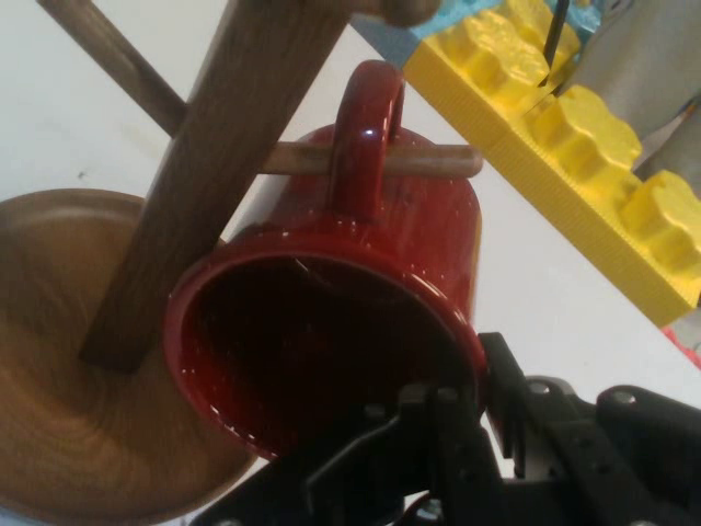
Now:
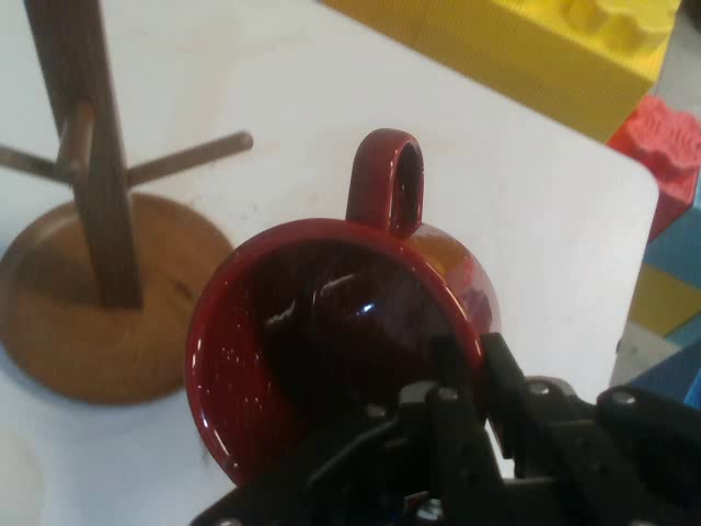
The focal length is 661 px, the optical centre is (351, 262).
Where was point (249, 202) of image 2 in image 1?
hidden
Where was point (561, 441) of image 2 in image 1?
on the gripper
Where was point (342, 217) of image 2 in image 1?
hidden
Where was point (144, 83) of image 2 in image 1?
hidden
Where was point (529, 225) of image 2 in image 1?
hidden
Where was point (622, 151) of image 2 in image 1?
hidden
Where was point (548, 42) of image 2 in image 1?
[597, 231]
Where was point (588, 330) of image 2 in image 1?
out of view
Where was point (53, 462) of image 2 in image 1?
out of view
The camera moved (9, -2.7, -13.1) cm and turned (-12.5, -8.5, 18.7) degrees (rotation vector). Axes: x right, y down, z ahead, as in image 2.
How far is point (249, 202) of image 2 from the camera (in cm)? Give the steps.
Same point in image 1: hidden, so can't triangulate
Estimated depth ≈ 47.9 cm
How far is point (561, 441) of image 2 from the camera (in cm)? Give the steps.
Same point in image 1: it moves with the camera, so can't triangulate
Estimated depth ≈ 11.2 cm
